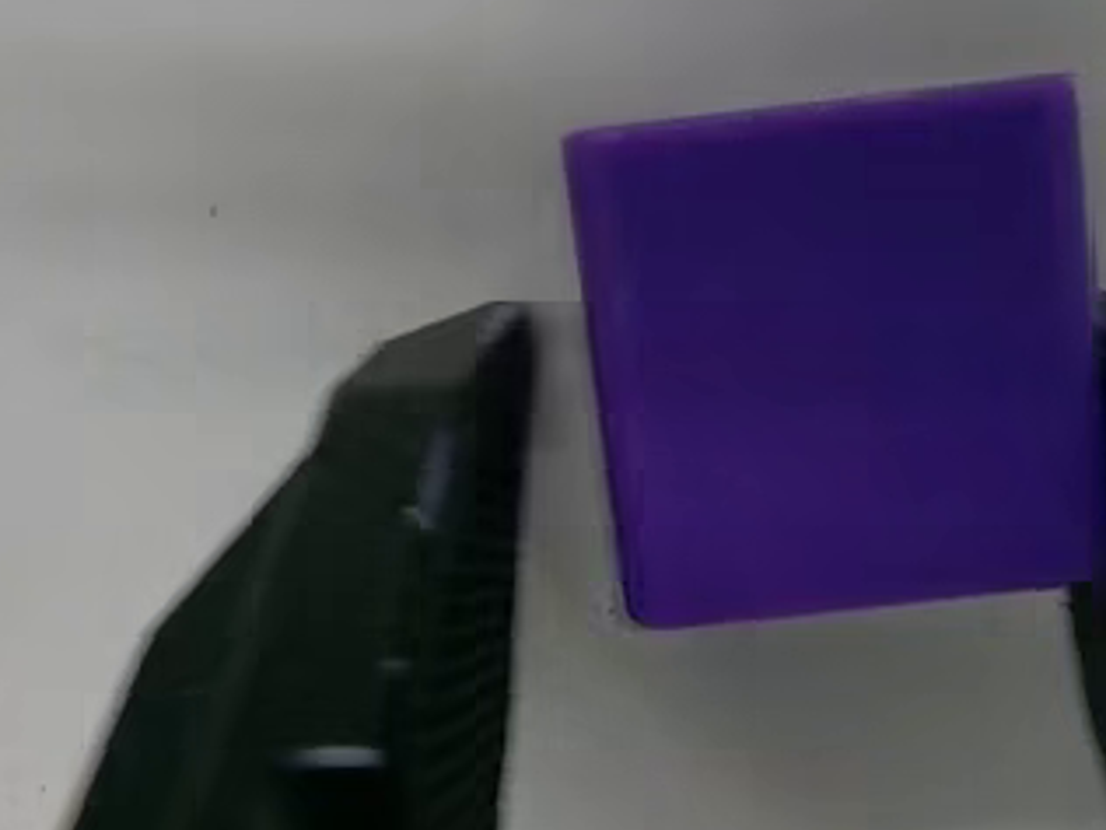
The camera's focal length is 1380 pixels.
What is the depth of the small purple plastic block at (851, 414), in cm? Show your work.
Physical size ≈ 2.9 cm
Opposite edges: (818, 105), (872, 603)
Size in pixels = √((872 - 818)² + (603 - 105)²) = 501 px
Distance = focal length · physical size / size in pixels = 1380 · 2.9 / 501 = 8.0 cm
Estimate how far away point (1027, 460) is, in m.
0.079
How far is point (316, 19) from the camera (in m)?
0.099
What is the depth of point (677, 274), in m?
0.078
